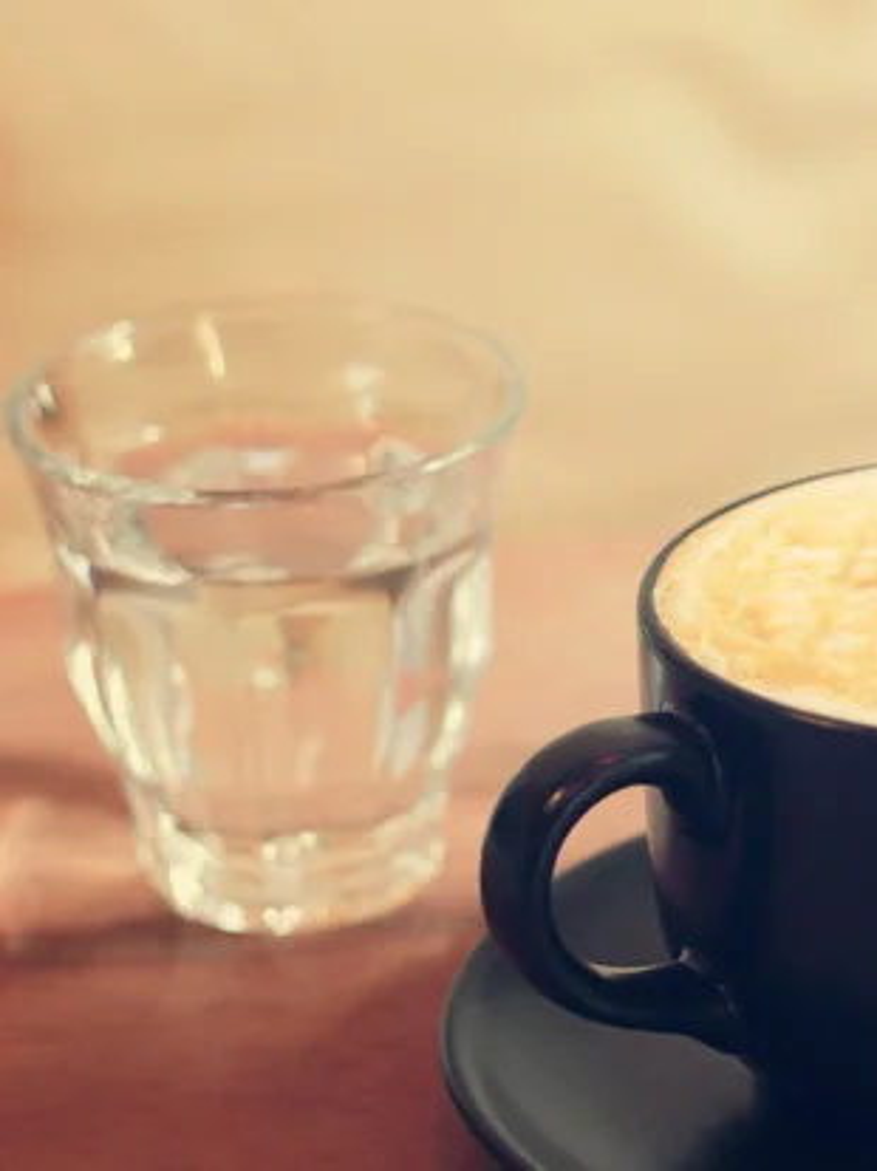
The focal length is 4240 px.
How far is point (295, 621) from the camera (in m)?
0.732
